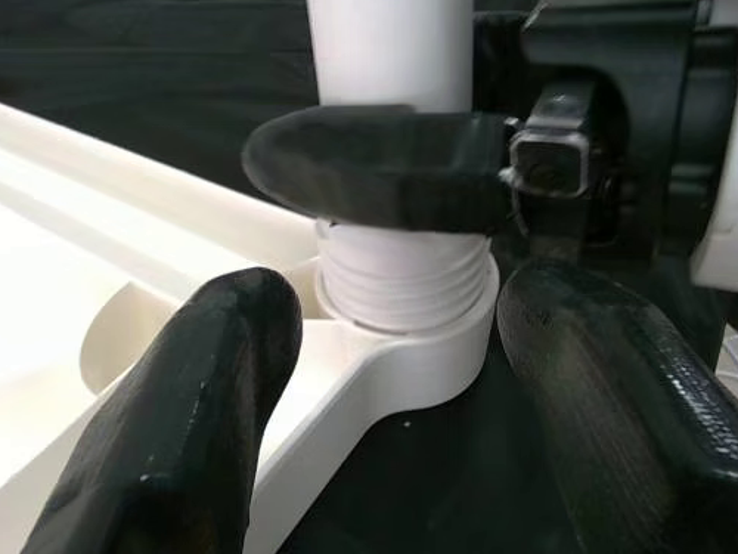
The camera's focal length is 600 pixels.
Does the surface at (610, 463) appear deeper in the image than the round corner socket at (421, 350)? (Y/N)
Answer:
N.
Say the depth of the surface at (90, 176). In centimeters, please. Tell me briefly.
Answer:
Roughly 27.8 centimeters from the viewpoint.
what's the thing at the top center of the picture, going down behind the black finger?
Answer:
it's a white cylindrical post or tube with ridges near its lower end.
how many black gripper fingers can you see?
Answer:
three fingers
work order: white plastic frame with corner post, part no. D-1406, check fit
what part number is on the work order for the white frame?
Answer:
D-1406
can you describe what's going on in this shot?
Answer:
a robot gripper with dark, rounded fingers is positioned around a white cylindrical post. the post's ridged lower end sits in a round holder at the corner of a white plastic piece, and the background is mostly black.
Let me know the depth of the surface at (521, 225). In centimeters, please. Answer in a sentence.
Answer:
It's roughly 11.9 centimeters from the lens.
